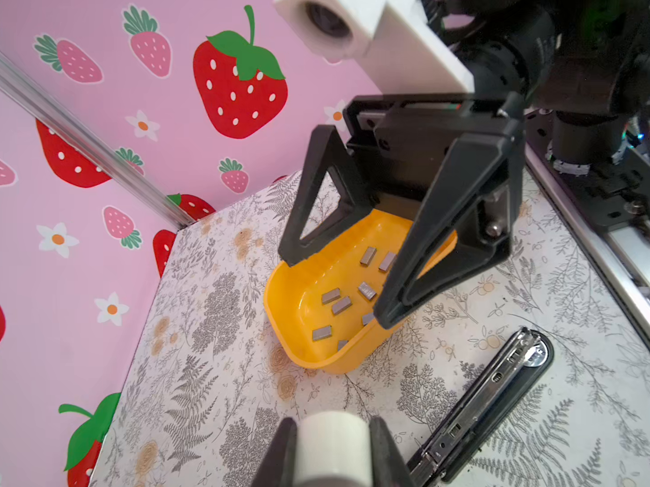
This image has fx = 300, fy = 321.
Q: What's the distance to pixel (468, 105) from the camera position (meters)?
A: 0.135 m.
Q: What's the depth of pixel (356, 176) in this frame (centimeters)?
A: 20.0 cm.
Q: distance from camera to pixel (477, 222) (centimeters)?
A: 13.7 cm.
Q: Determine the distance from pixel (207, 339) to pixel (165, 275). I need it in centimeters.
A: 25.4 cm.
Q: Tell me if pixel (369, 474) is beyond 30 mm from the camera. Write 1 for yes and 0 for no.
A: 1
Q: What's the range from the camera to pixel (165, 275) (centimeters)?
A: 68.0 cm.
